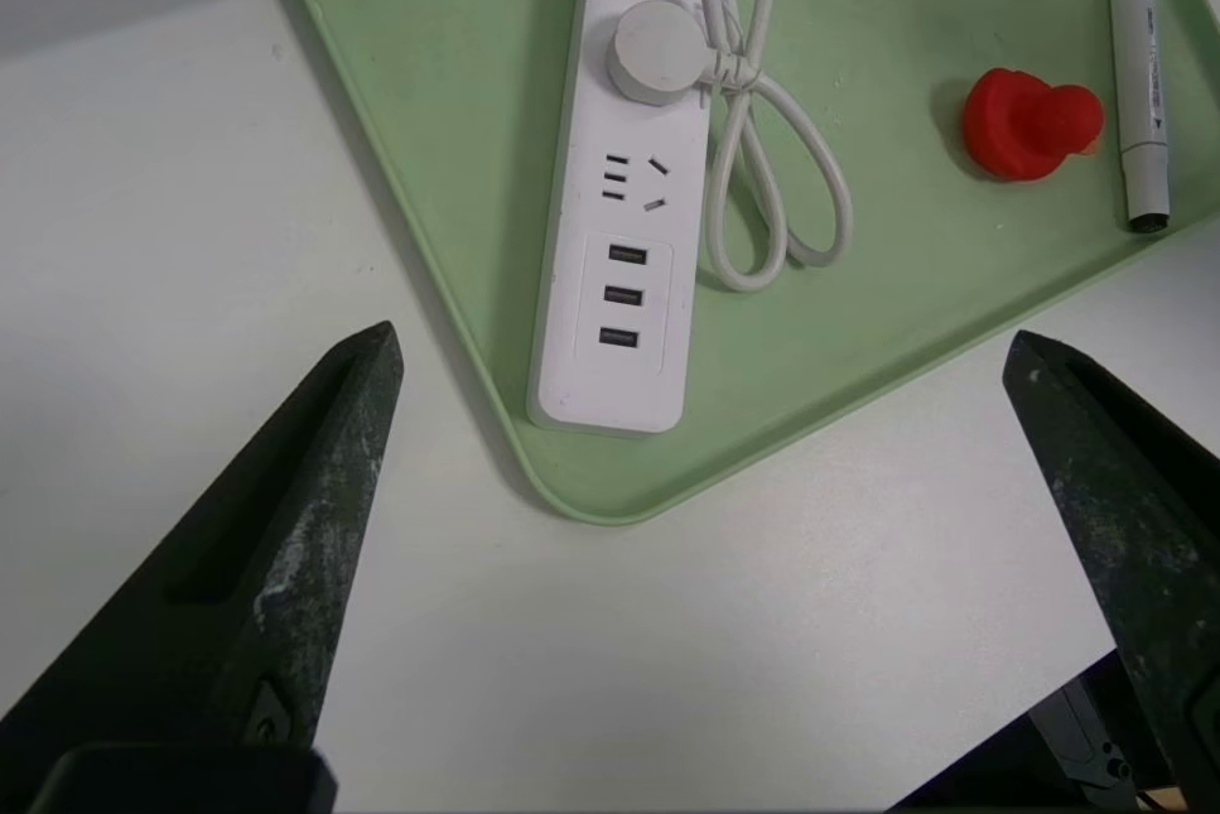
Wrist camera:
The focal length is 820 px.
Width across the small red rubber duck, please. 5 cm or so.
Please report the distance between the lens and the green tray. Roughly 35 cm.
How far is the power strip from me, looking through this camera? About 27 cm.
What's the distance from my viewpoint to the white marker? Somewhere near 35 cm.
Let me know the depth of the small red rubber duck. The small red rubber duck sits about 32 cm away.
